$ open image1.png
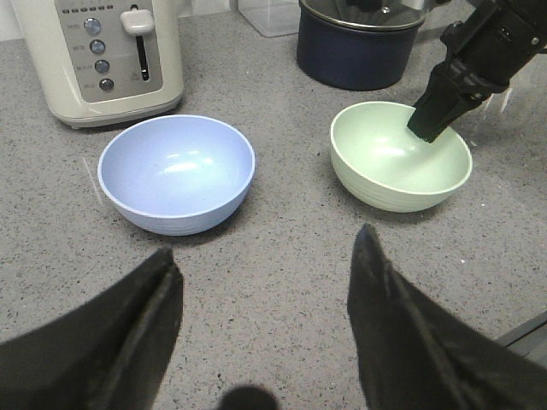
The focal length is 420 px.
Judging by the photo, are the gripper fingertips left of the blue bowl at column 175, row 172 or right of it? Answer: right
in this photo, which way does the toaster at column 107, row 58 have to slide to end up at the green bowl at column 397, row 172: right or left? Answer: right
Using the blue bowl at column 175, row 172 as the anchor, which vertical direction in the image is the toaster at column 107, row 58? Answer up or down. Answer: up
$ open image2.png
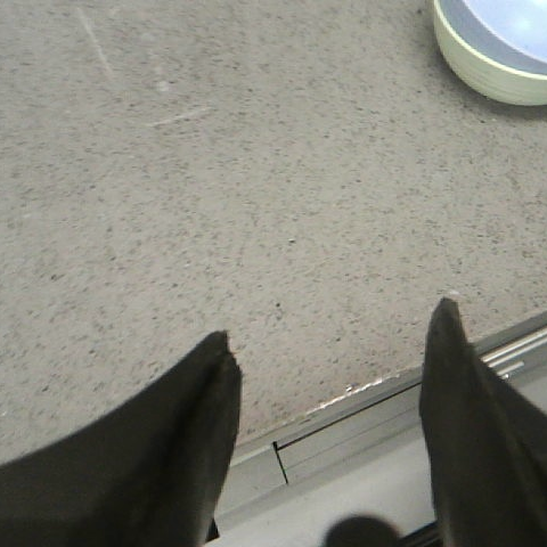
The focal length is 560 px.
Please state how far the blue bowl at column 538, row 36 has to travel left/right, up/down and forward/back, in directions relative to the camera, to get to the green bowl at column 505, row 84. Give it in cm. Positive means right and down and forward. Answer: (-4.3, 5.4, -6.6)
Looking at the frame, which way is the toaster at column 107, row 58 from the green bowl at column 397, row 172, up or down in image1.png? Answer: up
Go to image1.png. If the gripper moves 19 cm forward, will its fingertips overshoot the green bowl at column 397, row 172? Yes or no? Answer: no
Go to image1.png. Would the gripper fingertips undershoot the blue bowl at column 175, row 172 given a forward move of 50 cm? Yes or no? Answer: no
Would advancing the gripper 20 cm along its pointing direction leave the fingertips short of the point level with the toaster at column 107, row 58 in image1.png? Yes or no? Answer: yes
